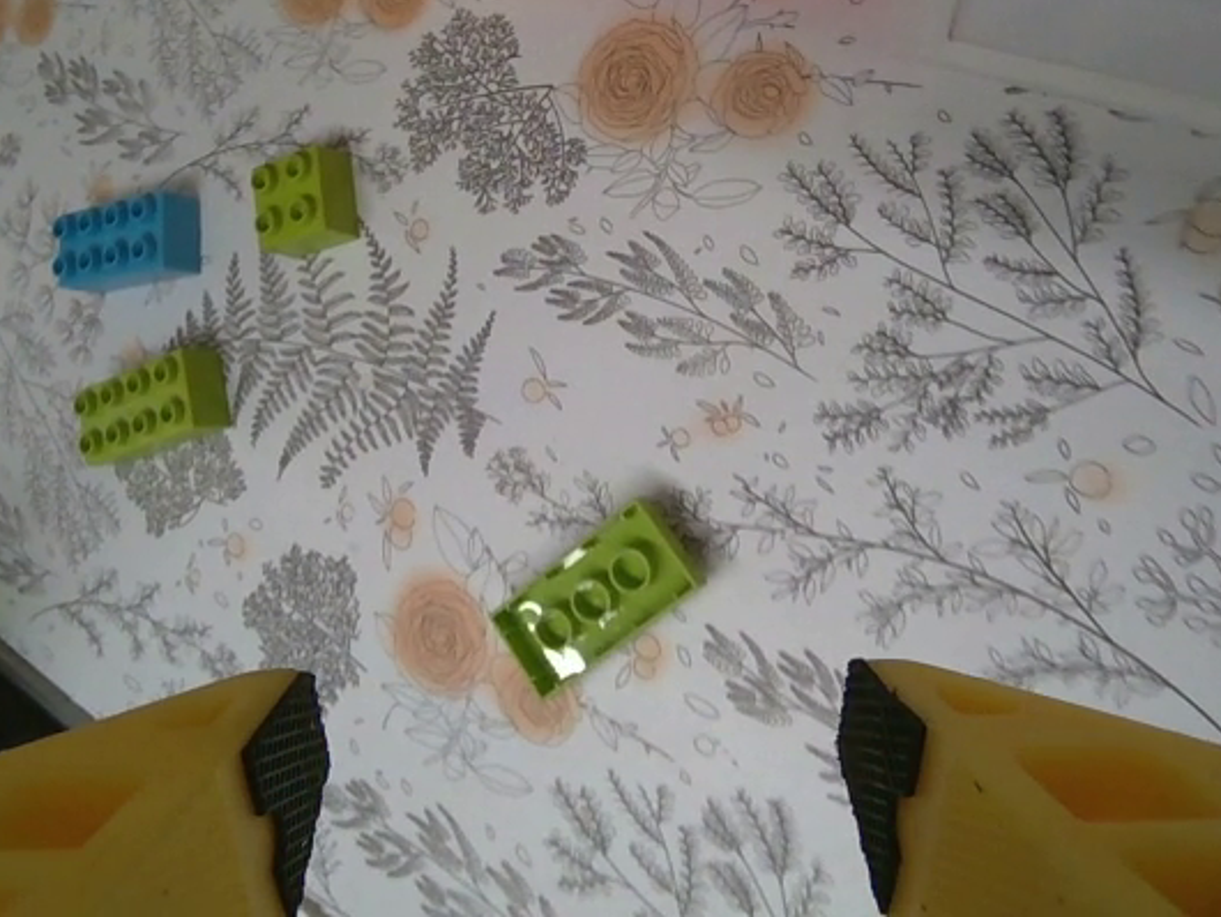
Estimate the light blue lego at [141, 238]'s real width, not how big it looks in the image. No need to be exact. 3 centimeters.
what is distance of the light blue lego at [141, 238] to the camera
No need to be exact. 35 centimeters.
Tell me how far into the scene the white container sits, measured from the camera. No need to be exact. 20 centimeters.
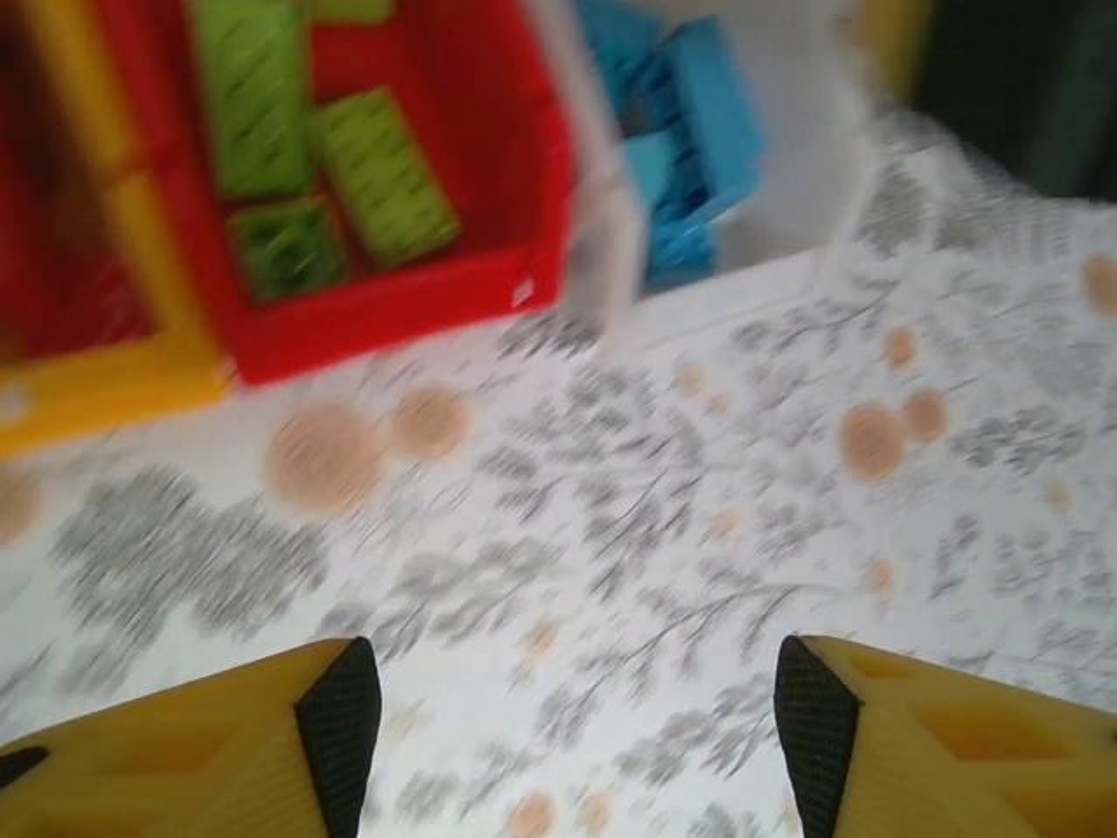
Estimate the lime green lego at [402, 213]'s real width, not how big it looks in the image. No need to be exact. 3 centimeters.
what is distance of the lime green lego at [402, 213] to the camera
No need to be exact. 25 centimeters.
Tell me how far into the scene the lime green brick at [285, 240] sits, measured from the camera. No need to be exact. 24 centimeters.
